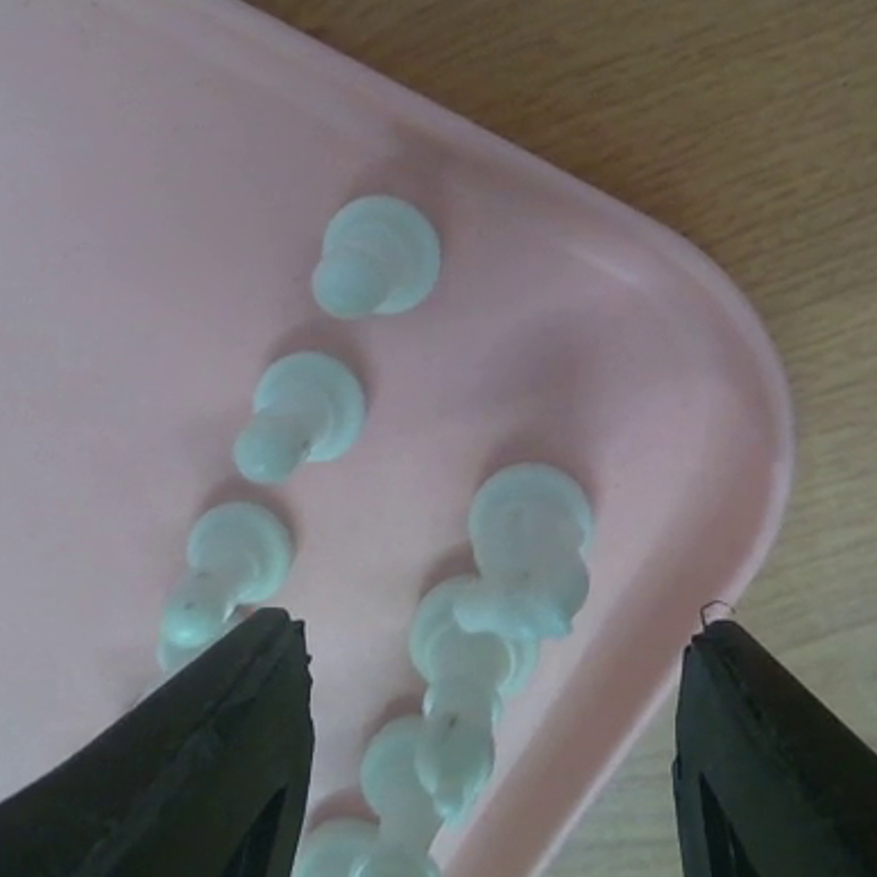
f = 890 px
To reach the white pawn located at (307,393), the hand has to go left.
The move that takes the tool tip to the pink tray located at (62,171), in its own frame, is 6.3 cm left, 4.1 cm up and 5.0 cm forward.
